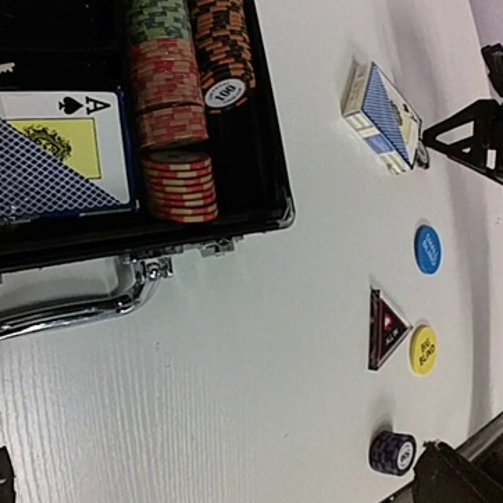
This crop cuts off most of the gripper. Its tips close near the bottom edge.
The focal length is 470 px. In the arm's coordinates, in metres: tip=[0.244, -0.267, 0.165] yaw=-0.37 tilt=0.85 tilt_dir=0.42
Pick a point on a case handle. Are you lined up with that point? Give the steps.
Case handle: at (50, 314)
Going straight down, the gripper lands at: (13, 371)
Error right in the image ≈ 0.017 m
Error up in the image ≈ 0.030 m
Image right, in the arm's axes = (cos(yaw), sin(yaw)) = (cos(-0.37), sin(-0.37)) = (0.932, -0.362)
Image up, in the arm's axes = (-sin(yaw), cos(yaw)) = (0.362, 0.932)
Move = error right × image right + error up × image up = 0.017 × (0.932, -0.362) + 0.030 × (0.362, 0.932) = (0.027, 0.022) m
Target = tip + move = (0.244, -0.267) + (0.027, 0.022) = (0.271, -0.245) m
Length of the move = √(0.027² + 0.022²) = 0.035 m
Lined up (within 0.02 m)? 0.035 ≥ 0.02, so no
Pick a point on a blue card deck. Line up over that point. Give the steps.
Blue card deck: at (40, 153)
Going straight down, the gripper lands at: (13, 371)
Error right in the image ≈ 0.001 m
Error up in the image ≈ 0.107 m
Image right, in the arm's axes = (cos(yaw), sin(yaw)) = (cos(-0.37), sin(-0.37)) = (0.932, -0.362)
Image up, in the arm's axes = (-sin(yaw), cos(yaw)) = (0.362, 0.932)
Move = error right × image right + error up × image up = 0.001 × (0.932, -0.362) + 0.107 × (0.362, 0.932) = (0.040, 0.099) m
Target = tip + move = (0.244, -0.267) + (0.040, 0.099) = (0.284, -0.168) m
Length of the move = √(0.040² + 0.099²) = 0.107 m
Lined up before the move (within 0.02 m)? 0.107 ≥ 0.02, so no
